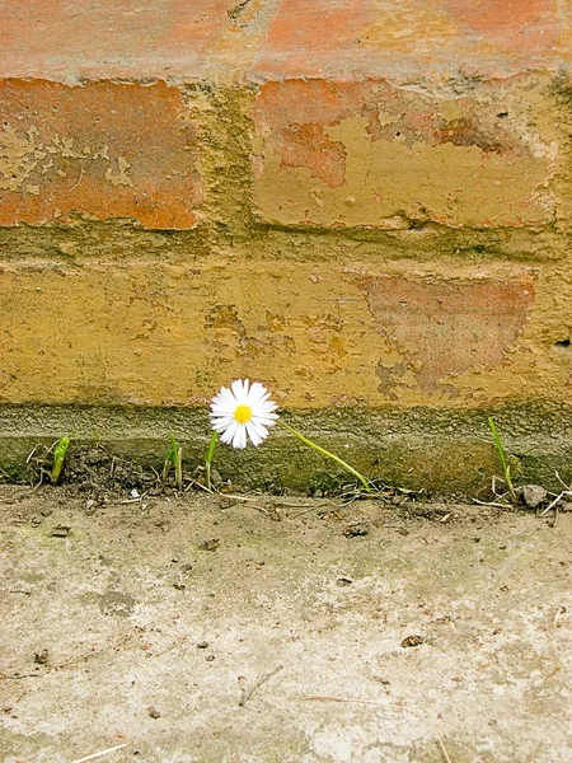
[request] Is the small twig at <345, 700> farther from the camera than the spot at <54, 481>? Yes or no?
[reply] no
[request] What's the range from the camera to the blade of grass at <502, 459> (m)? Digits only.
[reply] 0.560
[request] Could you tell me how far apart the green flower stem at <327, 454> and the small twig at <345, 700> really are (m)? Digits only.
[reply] 0.129
